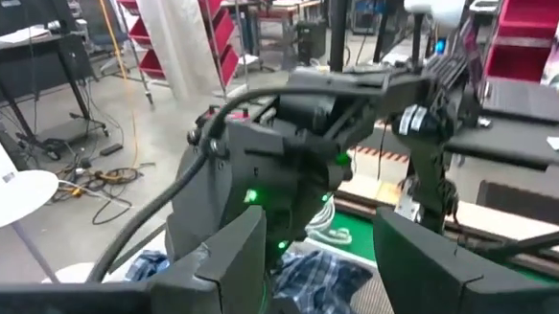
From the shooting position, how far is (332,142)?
0.22m

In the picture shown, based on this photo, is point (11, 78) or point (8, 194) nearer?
point (8, 194)

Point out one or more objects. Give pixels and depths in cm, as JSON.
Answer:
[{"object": "shirt", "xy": [317, 282], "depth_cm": 40.2}]

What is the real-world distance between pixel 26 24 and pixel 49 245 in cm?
181.1

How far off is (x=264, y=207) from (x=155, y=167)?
268.1cm

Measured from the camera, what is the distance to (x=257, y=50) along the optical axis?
487.0 centimetres

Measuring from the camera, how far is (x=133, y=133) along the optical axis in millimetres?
3190

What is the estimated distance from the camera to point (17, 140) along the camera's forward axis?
2.88m

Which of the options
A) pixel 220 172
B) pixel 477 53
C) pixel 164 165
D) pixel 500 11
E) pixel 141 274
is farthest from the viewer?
pixel 164 165

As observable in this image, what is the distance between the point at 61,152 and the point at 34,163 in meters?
0.22

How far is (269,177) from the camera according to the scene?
0.654 ft

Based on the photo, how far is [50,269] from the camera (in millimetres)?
1407

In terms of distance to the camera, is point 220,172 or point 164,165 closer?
point 220,172

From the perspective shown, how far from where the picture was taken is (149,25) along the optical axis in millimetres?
3148

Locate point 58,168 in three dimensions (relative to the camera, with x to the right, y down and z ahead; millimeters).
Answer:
(-1899, 96, 2727)

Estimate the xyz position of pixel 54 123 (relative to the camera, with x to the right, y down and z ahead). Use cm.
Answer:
(-234.3, -34.3, 330.4)

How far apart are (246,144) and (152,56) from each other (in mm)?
3835

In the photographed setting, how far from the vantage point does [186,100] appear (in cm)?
347.5
